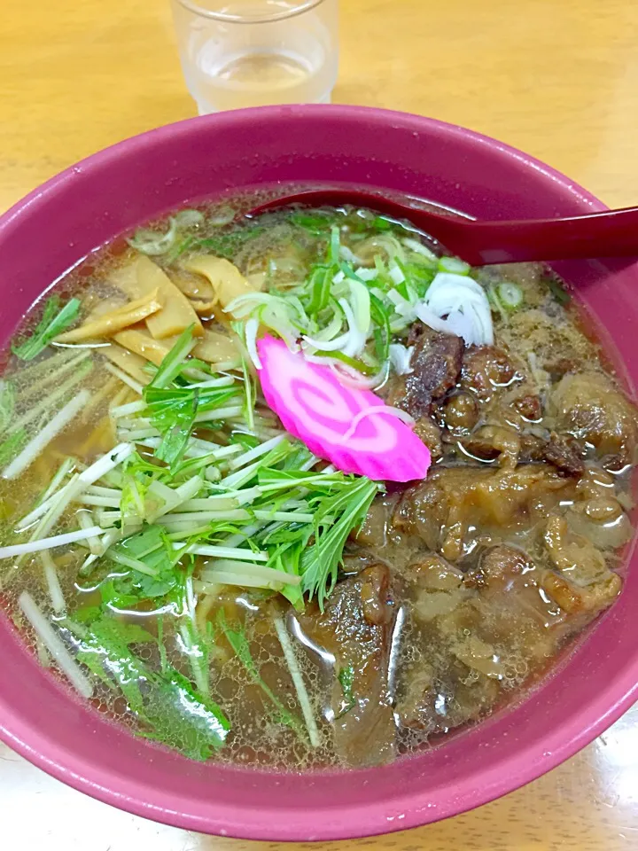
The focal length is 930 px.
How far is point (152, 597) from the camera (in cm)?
26.8
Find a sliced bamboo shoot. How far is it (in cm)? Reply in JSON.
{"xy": [114, 320], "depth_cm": 30.3}
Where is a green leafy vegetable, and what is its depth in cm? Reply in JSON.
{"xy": [154, 690], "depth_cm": 25.9}
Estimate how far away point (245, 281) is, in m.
0.312
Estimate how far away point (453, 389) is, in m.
0.294
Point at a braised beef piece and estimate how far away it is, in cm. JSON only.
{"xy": [359, 660], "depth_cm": 25.5}
